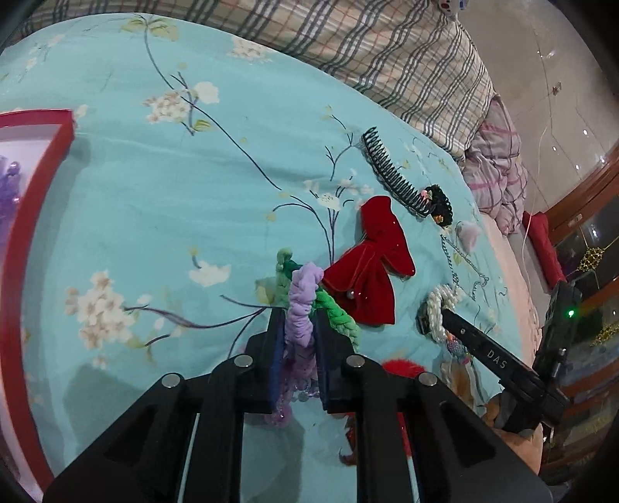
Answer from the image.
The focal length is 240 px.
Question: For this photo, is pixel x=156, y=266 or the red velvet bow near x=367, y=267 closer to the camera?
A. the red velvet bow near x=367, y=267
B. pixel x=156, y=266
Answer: B

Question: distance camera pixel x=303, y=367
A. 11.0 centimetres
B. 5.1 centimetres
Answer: A

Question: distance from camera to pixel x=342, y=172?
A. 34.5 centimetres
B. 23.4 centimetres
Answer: B

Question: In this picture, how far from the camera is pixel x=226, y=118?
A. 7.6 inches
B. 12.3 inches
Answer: A

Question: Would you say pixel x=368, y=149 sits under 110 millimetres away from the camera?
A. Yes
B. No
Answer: B

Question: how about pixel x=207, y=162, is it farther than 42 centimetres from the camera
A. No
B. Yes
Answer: A

